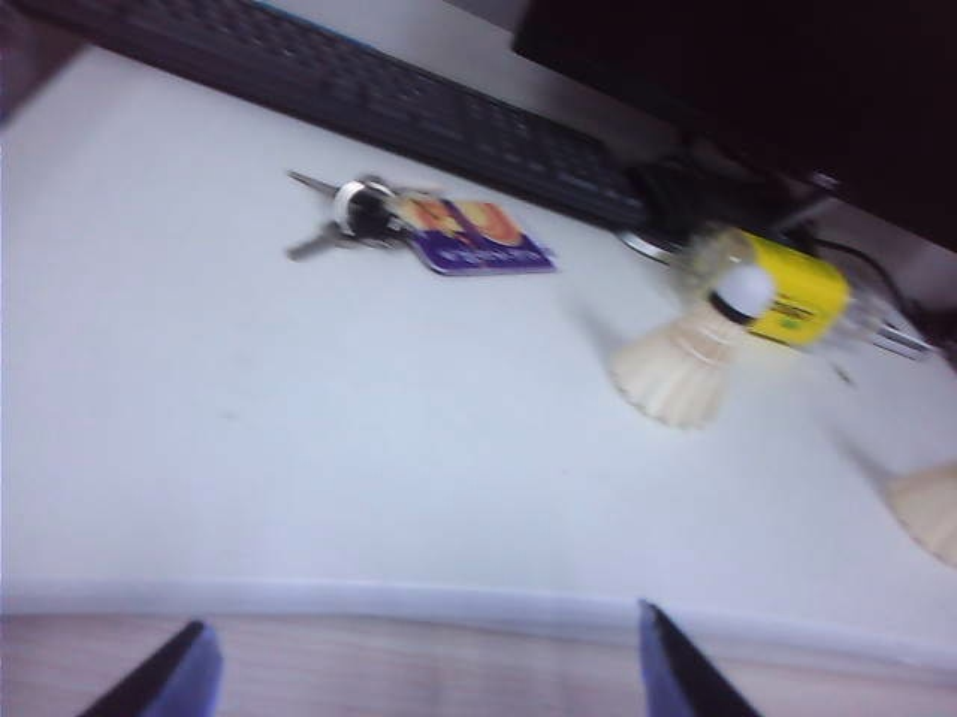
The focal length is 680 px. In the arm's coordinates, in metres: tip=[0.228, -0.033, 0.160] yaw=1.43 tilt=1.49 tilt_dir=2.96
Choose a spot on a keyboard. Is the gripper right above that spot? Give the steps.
Keyboard: pixel (244, 48)
Where the gripper would land: below the picture
Gap right in the picture: about -0.133 m
Gap up in the picture: about 0.389 m
Picture right, in the arm's axes = (cos(yaw), sin(yaw)) = (cos(1.43), sin(1.43)) = (0.140, 0.990)
Picture up, in the arm's axes = (-sin(yaw), cos(yaw)) = (-0.990, 0.140)
Move = gap right * picture right + gap up * picture up = -0.133 * (0.140, 0.990) + 0.389 * (-0.990, 0.140) = (-0.404, -0.077) m
New position = tip + move = (0.228, -0.033) + (-0.404, -0.077) = (-0.176, -0.110) m
Length of the move = sqrt((-0.404)^2 + (-0.077)^2) = 0.411 m
Lined up (within 0.02 m)? 0.411 >= 0.02, so no
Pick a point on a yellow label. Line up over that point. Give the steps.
Yellow label: pixel (812, 298)
Where the gripper would land: below the picture
Gap right in the picture: about 0.266 m
Gap up in the picture: about 0.355 m
Picture right, in the arm's axes = (cos(yaw), sin(yaw)) = (cos(1.43), sin(1.43)) = (0.140, 0.990)
Picture up, in the arm's axes = (-sin(yaw), cos(yaw)) = (-0.990, 0.140)
Move = gap right * picture right + gap up * picture up = 0.266 * (0.140, 0.990) + 0.355 * (-0.990, 0.140) = (-0.314, 0.313) m
New position = tip + move = (0.228, -0.033) + (-0.314, 0.313) = (-0.086, 0.280) m
Length of the move = sqrt((-0.314)^2 + 0.313^2) = 0.443 m
Lined up to begin with (within 0.02 m)? 0.443 >= 0.02, so no
